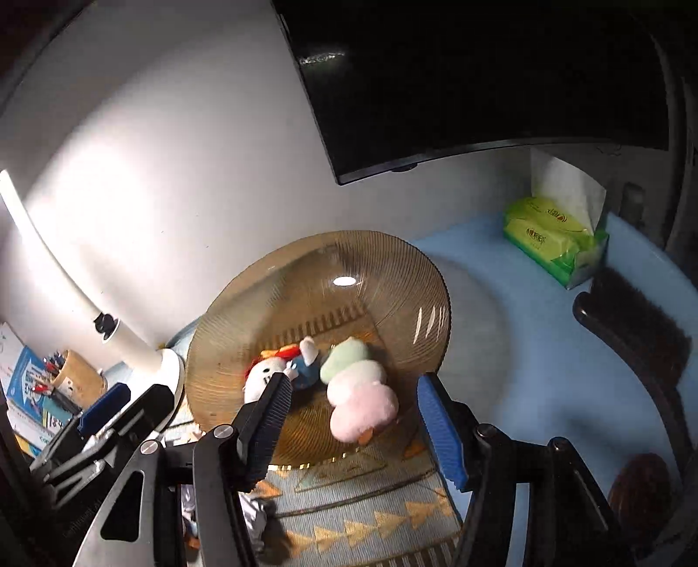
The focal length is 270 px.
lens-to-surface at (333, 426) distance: 19.1 centimeters.
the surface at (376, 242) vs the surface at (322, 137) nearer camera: The surface at (322, 137).
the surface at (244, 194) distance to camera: 28.5 centimeters.
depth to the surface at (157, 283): 32.1 centimeters.
